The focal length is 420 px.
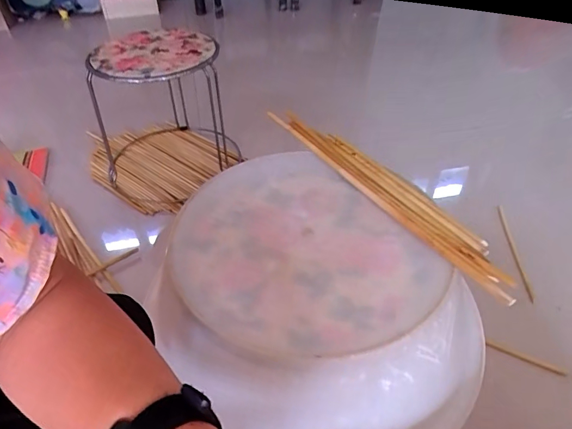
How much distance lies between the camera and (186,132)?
1.228 metres

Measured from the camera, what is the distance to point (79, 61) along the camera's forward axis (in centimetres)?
190.5

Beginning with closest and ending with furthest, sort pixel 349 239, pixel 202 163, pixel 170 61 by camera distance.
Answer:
pixel 349 239
pixel 170 61
pixel 202 163

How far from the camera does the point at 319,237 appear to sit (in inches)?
19.93

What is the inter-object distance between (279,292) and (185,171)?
29.45 inches

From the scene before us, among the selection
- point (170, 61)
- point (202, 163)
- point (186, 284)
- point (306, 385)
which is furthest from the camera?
point (202, 163)

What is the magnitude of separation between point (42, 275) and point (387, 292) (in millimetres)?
326

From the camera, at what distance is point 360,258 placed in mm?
480

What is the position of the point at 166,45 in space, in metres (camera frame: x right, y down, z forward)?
(-0.249, -0.351, 0.869)

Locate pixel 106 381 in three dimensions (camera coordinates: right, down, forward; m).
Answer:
(-0.098, 0.092, 0.227)

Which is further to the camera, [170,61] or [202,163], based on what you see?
[202,163]

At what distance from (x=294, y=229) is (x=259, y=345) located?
166mm

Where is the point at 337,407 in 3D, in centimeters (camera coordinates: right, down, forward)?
(4.9, 18.6, 41.0)

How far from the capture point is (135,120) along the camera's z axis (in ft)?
4.168

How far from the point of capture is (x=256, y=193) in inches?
22.66

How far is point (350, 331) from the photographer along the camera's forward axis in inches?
16.17

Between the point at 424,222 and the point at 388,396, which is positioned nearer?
the point at 388,396

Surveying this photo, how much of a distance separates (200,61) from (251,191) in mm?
402

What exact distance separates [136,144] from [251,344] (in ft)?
3.172

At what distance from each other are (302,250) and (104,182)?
760mm

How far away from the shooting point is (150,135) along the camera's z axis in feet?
4.007

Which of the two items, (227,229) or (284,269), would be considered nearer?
(284,269)

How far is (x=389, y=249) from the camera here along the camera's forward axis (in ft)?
1.620
